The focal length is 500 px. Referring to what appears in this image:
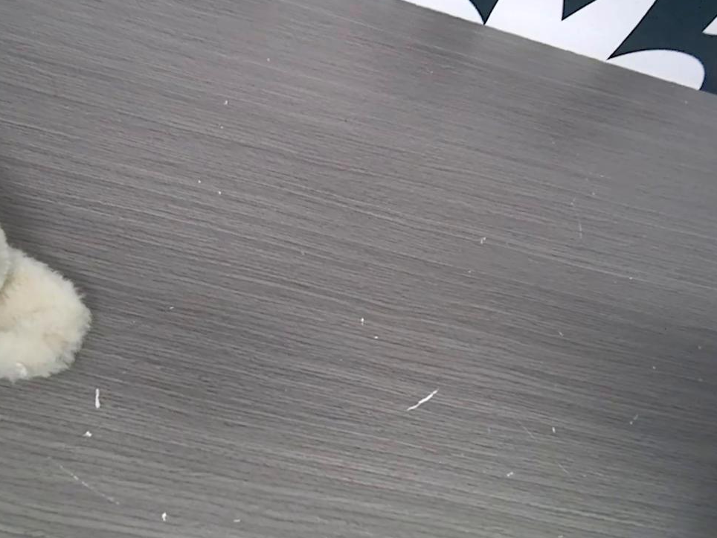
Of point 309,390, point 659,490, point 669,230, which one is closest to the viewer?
point 309,390

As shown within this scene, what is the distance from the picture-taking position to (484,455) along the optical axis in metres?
0.31

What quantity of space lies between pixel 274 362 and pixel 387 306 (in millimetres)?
84

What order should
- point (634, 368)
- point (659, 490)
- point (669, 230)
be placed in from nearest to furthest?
1. point (659, 490)
2. point (634, 368)
3. point (669, 230)

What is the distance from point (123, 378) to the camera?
249 mm

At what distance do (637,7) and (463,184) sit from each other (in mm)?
262

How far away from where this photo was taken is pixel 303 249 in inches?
12.99

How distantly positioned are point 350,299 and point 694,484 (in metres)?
0.23

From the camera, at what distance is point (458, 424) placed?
311 mm

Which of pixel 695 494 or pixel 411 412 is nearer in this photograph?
pixel 411 412

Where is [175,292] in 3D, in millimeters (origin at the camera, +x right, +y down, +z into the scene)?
(-109, 13, 283)

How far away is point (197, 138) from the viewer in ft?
1.13

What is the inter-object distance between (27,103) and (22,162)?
1.89 inches

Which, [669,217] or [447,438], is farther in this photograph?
[669,217]

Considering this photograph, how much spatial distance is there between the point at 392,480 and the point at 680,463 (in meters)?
0.19

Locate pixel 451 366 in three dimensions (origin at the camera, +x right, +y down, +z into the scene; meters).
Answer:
(0.054, 0.058, 0.329)

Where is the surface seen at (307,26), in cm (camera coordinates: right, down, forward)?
(-4.8, -18.9, 43.9)

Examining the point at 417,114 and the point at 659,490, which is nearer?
the point at 659,490

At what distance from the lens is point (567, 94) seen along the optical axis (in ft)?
1.66

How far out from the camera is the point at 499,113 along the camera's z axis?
463 mm

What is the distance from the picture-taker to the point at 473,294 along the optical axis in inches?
14.25

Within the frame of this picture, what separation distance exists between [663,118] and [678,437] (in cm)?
28.6

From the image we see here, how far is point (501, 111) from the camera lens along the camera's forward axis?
465 millimetres
